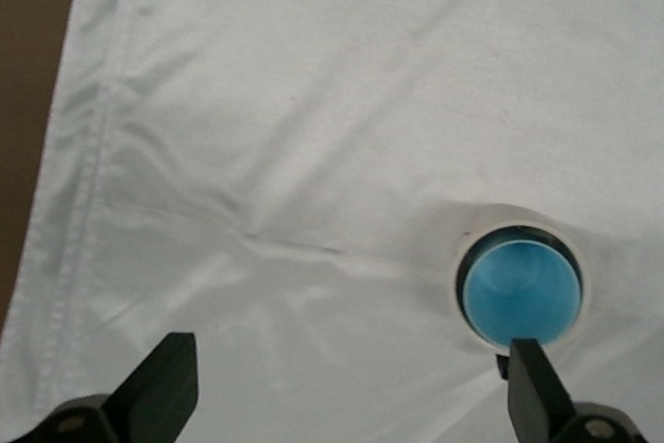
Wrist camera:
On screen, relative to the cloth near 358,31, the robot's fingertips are lower.
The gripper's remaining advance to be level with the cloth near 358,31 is 0.296m.
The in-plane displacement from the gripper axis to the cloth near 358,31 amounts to 0.015m to the left and 0.140m up.
